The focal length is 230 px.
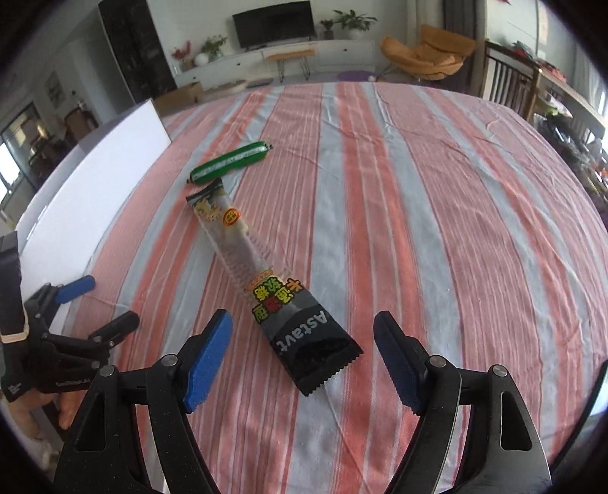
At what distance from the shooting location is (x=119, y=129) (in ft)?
0.785

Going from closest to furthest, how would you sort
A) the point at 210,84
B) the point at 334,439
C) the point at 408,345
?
the point at 408,345
the point at 334,439
the point at 210,84

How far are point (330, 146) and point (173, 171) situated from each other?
0.230 m

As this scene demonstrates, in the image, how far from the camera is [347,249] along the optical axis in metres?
0.182

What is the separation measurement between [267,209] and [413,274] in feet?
0.466

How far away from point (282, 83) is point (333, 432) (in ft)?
8.531

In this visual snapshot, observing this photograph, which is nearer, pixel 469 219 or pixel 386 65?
pixel 469 219

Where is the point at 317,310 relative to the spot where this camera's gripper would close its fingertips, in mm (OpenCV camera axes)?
(8, -2, 4)

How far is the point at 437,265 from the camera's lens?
0.162 metres

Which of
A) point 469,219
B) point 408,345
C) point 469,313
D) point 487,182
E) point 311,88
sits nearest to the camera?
point 408,345

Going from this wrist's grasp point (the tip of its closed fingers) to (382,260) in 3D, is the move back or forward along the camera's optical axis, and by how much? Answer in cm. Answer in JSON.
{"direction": "forward", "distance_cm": 4.2}

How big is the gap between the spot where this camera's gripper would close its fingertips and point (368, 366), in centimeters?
5.5

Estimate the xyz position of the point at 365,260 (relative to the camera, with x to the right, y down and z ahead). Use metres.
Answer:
(0.049, 0.007, 0.174)

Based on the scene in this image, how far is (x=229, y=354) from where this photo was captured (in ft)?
0.488

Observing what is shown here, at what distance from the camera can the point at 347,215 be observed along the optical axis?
201 millimetres

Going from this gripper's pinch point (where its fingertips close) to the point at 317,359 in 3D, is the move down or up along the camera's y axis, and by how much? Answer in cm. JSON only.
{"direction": "down", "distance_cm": 2.3}

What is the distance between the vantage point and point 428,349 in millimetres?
129

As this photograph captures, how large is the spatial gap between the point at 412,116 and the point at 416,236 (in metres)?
0.248

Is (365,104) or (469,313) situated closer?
(469,313)

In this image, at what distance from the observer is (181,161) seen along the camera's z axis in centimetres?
31.0

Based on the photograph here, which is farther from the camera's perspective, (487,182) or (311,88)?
(311,88)

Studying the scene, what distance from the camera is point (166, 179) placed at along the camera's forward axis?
0.289 m

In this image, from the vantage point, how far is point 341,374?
131 mm

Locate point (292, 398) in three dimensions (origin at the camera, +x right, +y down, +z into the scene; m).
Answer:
(-0.006, 0.092, 0.127)

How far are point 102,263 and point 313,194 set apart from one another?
28.0cm

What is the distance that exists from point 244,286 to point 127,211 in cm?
25.8

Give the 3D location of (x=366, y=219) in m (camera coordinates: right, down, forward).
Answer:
(0.056, -0.028, 0.196)
